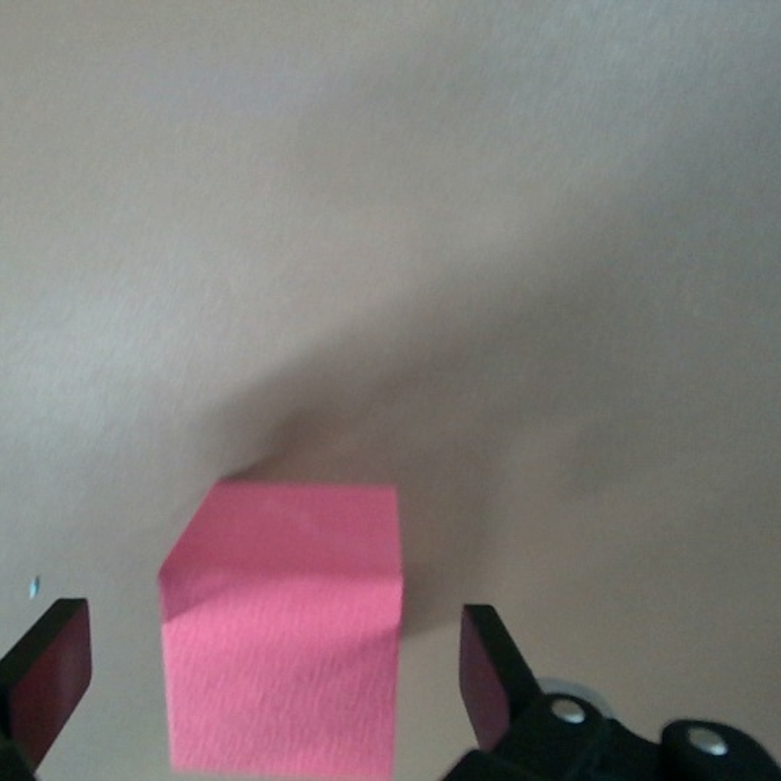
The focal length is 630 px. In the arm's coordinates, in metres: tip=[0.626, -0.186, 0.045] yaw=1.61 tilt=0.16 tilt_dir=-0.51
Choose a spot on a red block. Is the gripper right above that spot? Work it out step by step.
Red block: at (280, 643)
Going straight down, the gripper lands at: (276, 635)
Gap right in the picture ≈ 0.002 m
Gap up in the picture ≈ 0.004 m
Picture right, in the arm's axes = (cos(yaw), sin(yaw)) = (cos(1.61), sin(1.61)) = (-0.039, 0.999)
Picture up, in the arm's axes = (-sin(yaw), cos(yaw)) = (-0.999, -0.039)
Move = gap right · picture right + gap up · picture up = 0.002 · (-0.039, 0.999) + 0.004 · (-0.999, -0.039) = (-0.004, 0.002) m
New position = tip + move = (0.626, -0.186) + (-0.004, 0.002) = (0.622, -0.184) m
Distance to move = √((-0.004)² + 0.002²) = 0.004 m
Lined up (within 0.02 m)? 0.004 < 0.02, so yes
